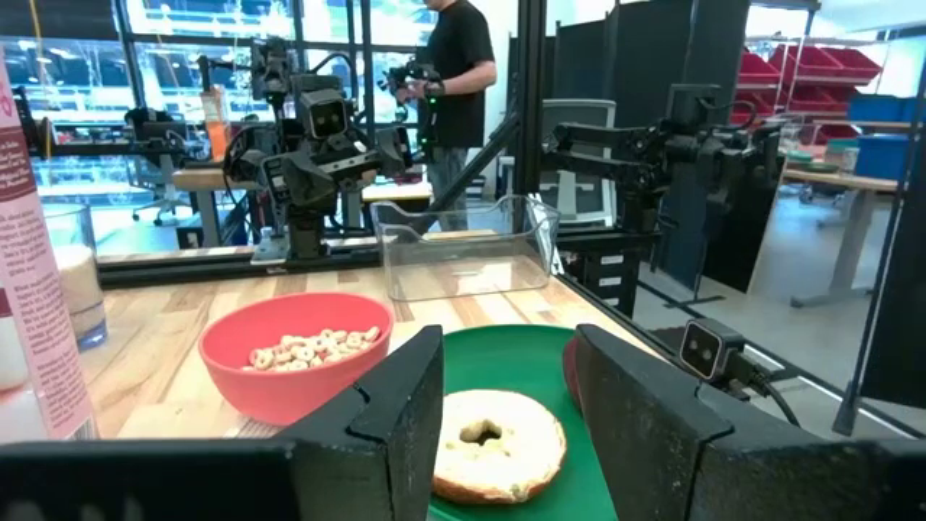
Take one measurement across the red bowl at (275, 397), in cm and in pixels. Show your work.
Actual span ≈ 14.8 cm
Opposite edges: (219, 389), (384, 306)
Span in the image = √((384 - 219)² + (389 - 306)²) = 185 px
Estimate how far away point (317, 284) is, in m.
0.688
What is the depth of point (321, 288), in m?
0.676
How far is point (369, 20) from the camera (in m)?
3.415
